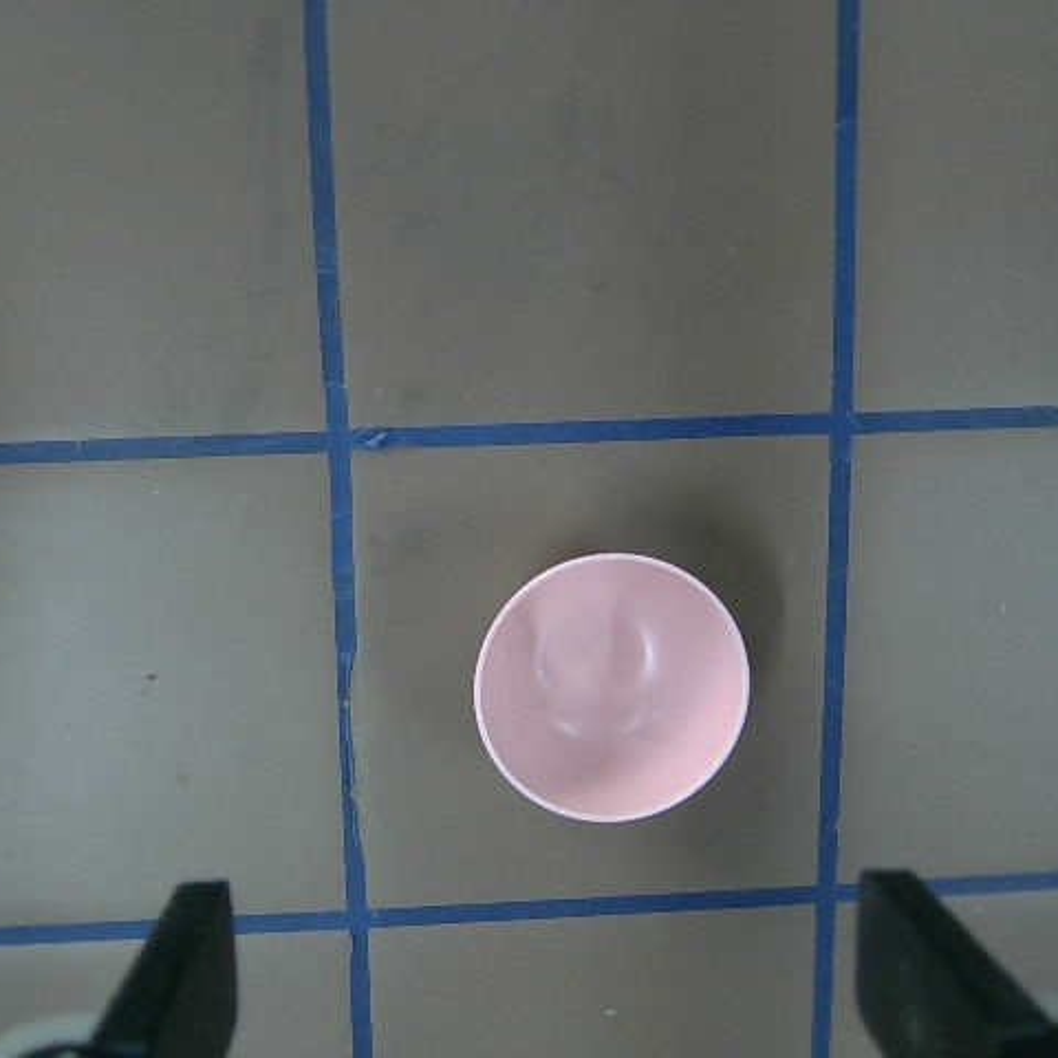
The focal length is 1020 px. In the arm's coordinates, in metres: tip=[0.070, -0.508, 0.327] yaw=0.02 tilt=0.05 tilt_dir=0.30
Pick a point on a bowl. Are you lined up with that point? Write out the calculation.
Bowl: pixel (613, 682)
Going straight down, the gripper lands at: (461, 593)
Offset right in the picture: about 0.072 m
Offset up in the picture: about -0.045 m
Picture right, in the arm's axes = (cos(yaw), sin(yaw)) = (cos(0.02), sin(0.02)) = (1.000, 0.020)
Picture up, in the arm's axes = (-sin(yaw), cos(yaw)) = (-0.020, 1.000)
Move = offset right * picture right + offset up * picture up = 0.072 * (1.000, 0.020) + (-0.045) * (-0.020, 1.000) = (0.073, -0.044) m
Goal = tip + move = (0.070, -0.508) + (0.073, -0.044) = (0.143, -0.552) m
Distance to move = sqrt(0.073^2 + (-0.044)^2) = 0.085 m
Lined up (within 0.02 m)? 0.085 >= 0.02, so no
